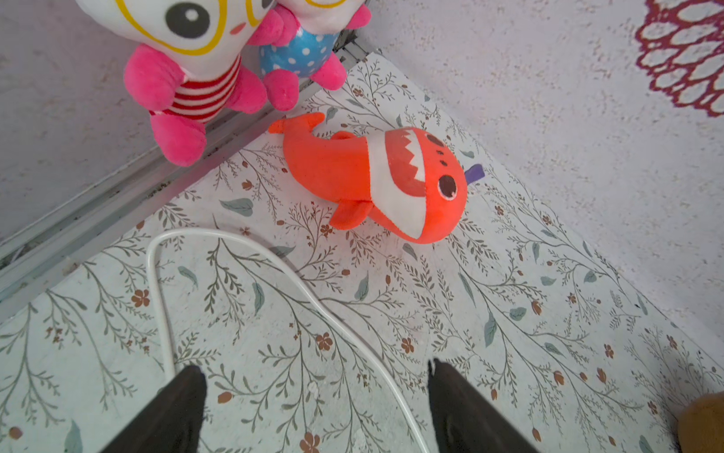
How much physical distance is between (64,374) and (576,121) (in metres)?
0.590

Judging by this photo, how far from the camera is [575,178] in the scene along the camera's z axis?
1.567 feet

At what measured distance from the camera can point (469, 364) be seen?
33.2 centimetres

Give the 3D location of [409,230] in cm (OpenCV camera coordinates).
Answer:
(4.1, 0.2, 28.4)

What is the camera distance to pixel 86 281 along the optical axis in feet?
0.691

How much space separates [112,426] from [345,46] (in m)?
0.494

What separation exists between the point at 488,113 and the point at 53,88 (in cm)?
50.5

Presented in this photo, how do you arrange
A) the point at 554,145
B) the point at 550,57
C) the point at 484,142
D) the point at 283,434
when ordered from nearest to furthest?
the point at 283,434
the point at 550,57
the point at 554,145
the point at 484,142

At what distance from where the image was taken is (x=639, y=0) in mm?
331

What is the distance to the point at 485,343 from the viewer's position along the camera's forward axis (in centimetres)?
35.0

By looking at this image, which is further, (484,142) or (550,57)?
(484,142)

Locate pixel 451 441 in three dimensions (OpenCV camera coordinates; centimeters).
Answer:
(2.3, 5.4, 8.6)

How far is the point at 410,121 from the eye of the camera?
43.6 centimetres

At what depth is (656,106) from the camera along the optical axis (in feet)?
1.256

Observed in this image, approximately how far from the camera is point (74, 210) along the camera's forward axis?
25.2 cm

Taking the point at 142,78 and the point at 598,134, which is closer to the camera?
the point at 142,78

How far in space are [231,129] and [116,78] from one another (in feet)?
0.358

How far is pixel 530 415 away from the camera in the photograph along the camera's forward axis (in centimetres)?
34.1

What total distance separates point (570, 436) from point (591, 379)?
0.249 feet

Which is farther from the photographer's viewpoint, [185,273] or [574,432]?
[574,432]

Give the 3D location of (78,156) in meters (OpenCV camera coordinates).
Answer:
(-0.255, -0.059, 0.235)

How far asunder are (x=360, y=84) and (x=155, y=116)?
11.32 inches

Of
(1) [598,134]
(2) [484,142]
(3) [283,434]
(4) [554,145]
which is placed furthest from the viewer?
(2) [484,142]
